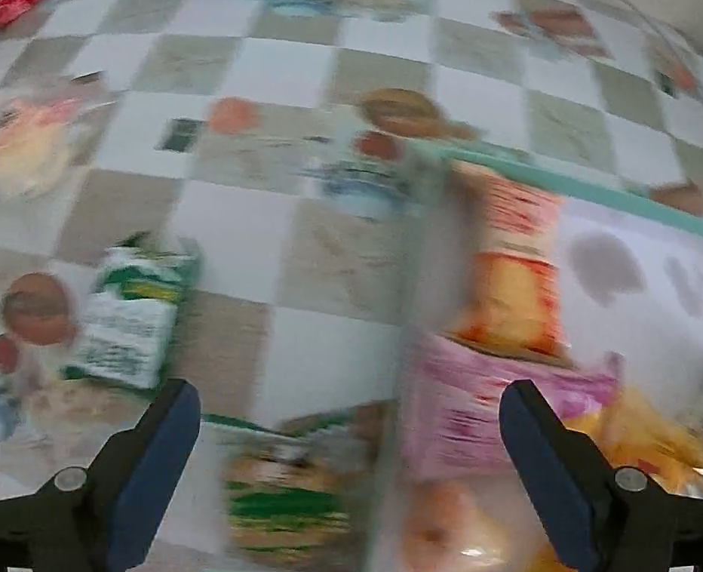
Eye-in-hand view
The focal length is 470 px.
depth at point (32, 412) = 19 centimeters
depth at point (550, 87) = 29 centimeters
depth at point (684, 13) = 32 centimeters
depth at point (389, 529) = 18 centimeters
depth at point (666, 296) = 24 centimeters
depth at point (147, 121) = 25 centimeters
